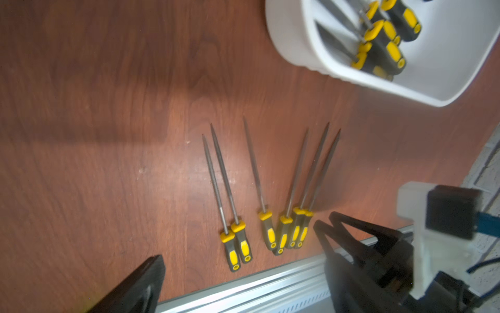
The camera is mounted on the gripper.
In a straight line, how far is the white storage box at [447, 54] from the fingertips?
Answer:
It's 0.306 metres.
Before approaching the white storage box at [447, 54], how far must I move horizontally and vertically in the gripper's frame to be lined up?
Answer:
Move the gripper 0.233 metres right and 0.099 metres up.
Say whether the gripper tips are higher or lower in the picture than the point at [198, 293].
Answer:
In the picture, the gripper tips appear higher than the point at [198, 293].
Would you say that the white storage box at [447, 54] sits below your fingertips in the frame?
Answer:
No.
